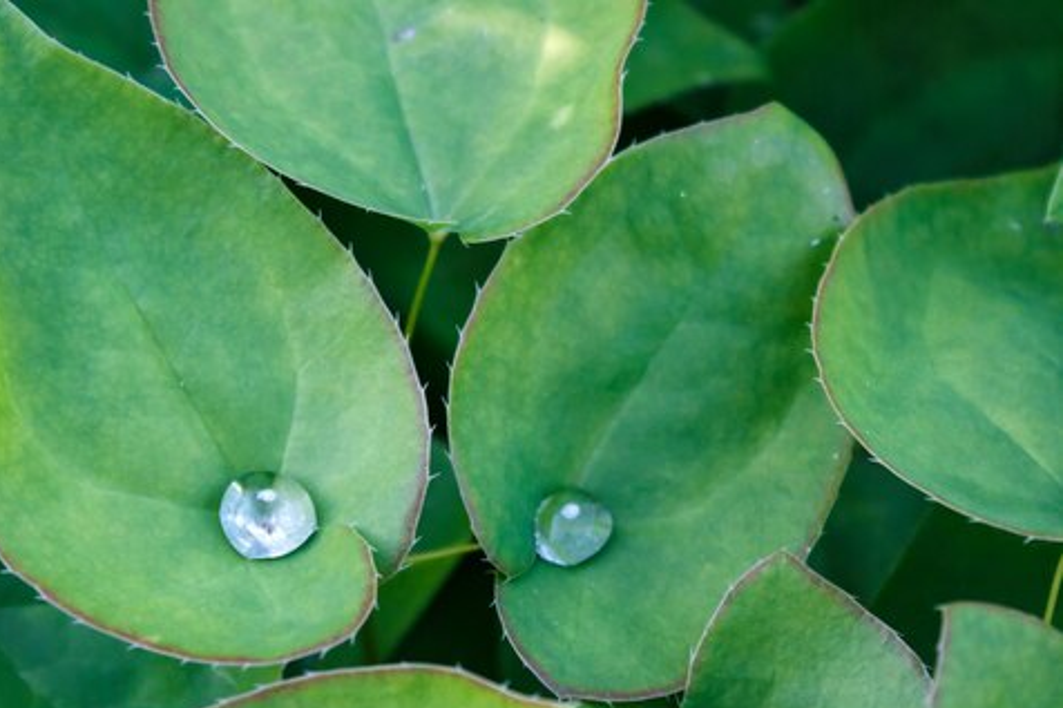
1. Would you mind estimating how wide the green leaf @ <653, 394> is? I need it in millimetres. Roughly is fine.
30 mm
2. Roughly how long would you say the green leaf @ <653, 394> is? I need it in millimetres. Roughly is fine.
45 mm
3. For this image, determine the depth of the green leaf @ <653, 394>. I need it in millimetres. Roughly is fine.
185 mm
